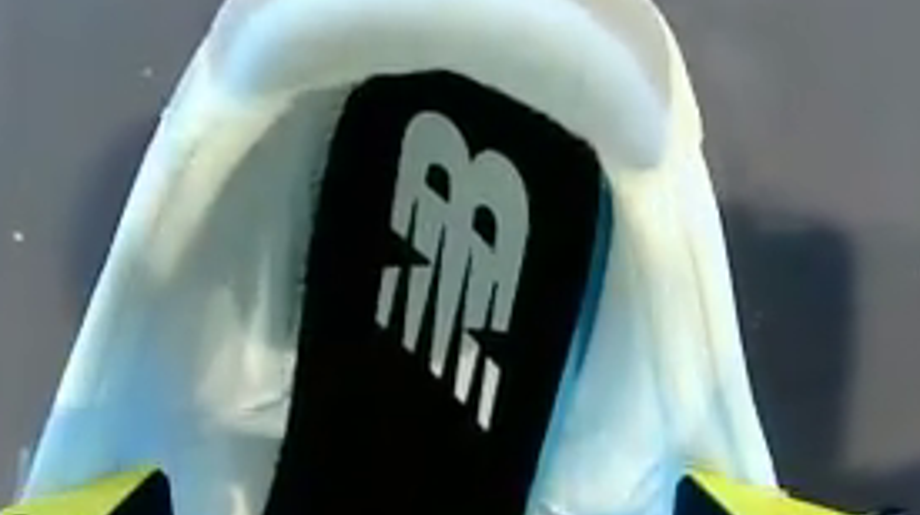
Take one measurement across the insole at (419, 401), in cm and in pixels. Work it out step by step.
Physical size ≈ 5.3 cm
Edges: (294, 376), (546, 428)
Size in the image = √((546 - 294)² + (428 - 376)²) = 257 px
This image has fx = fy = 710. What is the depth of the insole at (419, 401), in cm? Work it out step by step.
Depth = focal length · physical size / size in the image = 710 · 5.3 / 257 = 14.6 cm
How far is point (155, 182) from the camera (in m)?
0.09
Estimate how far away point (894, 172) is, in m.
0.18
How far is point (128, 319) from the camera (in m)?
0.09
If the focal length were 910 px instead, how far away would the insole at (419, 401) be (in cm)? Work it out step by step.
Depth = focal length · physical size / size in the image = 910 · 5.3 / 257 = 18.8 cm
